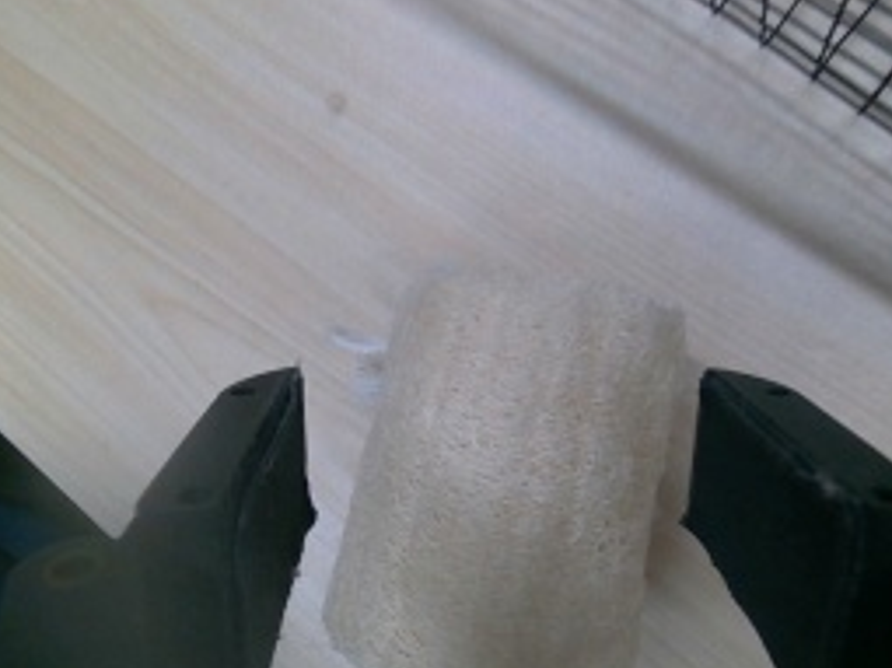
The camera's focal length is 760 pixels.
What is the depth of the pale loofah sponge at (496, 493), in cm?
14.2
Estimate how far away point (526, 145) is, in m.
0.189
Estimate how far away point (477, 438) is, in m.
0.134
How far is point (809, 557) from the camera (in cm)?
7.6
